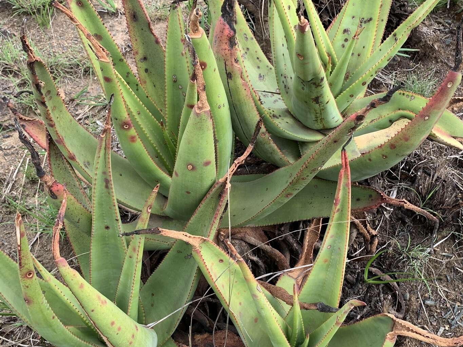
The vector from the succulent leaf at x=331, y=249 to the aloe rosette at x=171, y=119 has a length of 36.0 cm.
